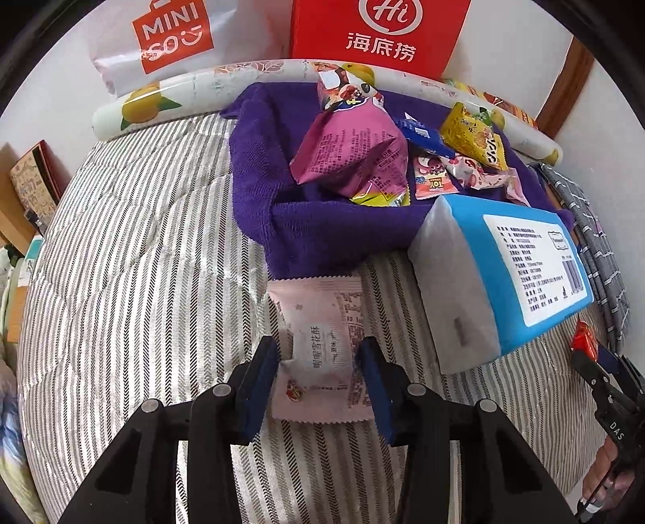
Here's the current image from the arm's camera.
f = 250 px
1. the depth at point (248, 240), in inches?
6 in or so.
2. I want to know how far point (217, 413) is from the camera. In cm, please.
Looks like 6 cm.
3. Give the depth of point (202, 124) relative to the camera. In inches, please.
9 in or so.
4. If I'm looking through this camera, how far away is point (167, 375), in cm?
About 11 cm from the camera.
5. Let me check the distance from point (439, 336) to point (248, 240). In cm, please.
About 13 cm apart.
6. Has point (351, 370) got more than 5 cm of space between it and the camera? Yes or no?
Yes
